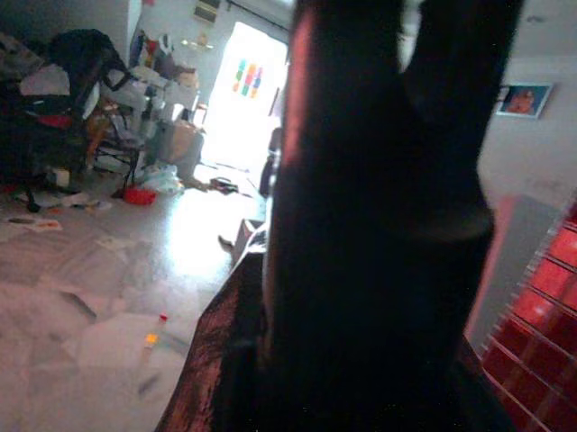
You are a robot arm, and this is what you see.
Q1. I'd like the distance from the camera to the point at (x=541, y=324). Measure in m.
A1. 0.513 m

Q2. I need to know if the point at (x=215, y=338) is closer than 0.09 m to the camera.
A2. Yes

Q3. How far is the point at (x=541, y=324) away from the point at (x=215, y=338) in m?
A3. 0.590 m

